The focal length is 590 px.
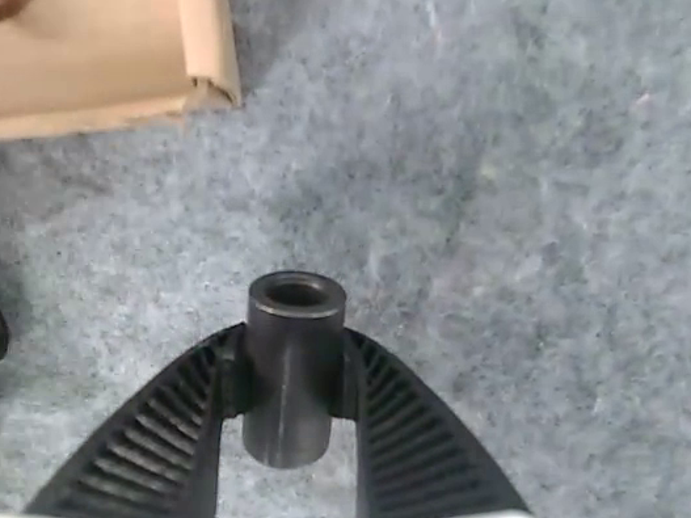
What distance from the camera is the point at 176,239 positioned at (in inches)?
5.69

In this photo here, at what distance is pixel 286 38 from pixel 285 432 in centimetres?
8.7

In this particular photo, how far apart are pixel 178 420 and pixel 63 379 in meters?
0.071

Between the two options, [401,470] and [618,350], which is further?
[618,350]

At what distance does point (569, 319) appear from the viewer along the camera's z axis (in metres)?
0.149

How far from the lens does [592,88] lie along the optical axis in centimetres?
13.8

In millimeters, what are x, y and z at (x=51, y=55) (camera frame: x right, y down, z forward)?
(-69, -47, 135)

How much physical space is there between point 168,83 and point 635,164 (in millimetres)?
110

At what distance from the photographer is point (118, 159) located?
0.141 meters

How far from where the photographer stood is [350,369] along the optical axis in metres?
0.116

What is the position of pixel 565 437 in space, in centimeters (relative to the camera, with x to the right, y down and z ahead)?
(5.5, 4.5, 15.5)

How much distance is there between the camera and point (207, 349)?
11.7 centimetres

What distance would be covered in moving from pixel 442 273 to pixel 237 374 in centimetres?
5.7

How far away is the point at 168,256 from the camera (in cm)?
14.5

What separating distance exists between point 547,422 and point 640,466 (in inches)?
1.04

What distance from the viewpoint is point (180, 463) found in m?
0.089

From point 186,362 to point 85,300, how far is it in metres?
0.051

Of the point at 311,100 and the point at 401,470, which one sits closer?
the point at 401,470

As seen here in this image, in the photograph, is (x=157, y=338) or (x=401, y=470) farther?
(x=157, y=338)

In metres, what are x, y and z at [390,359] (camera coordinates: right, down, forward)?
(0.009, 0.020, 0.118)

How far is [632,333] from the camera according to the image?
150 millimetres
